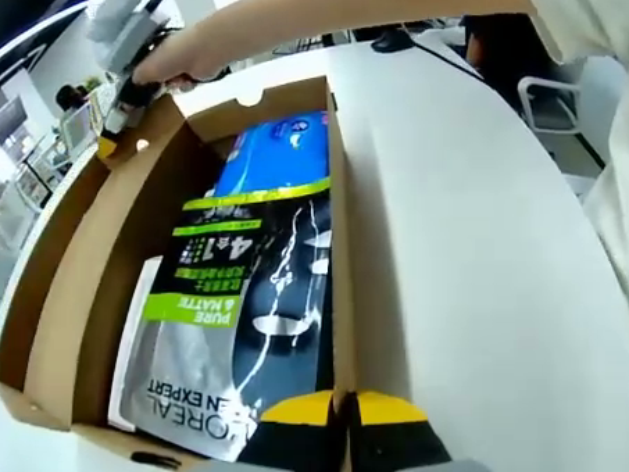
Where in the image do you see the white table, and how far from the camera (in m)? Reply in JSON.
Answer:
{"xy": [483, 249], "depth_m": 0.196}

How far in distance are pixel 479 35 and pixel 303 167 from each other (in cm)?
110.6

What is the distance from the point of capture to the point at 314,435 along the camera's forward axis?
0.072m

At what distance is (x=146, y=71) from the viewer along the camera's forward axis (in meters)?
0.209

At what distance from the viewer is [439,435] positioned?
0.427 ft

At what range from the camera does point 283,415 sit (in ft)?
0.274

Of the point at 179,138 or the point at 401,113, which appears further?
the point at 401,113

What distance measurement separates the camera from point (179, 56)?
208mm

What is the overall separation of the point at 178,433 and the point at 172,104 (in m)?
0.289

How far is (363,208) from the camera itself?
0.249 m

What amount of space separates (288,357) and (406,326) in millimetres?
93

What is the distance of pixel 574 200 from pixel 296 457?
0.989 ft

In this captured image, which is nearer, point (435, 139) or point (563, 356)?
point (563, 356)

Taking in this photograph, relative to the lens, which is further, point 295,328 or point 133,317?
point 133,317

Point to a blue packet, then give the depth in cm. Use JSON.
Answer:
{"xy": [279, 149], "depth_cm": 22.9}

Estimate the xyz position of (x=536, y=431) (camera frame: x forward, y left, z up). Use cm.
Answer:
(10.8, -13.4, -11.6)

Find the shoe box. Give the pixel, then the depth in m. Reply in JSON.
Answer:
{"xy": [96, 275], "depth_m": 0.157}

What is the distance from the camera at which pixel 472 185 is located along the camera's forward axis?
236 millimetres

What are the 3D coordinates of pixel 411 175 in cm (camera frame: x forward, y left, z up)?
(26.1, -9.0, 5.8)

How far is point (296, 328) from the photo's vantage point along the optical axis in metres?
0.127
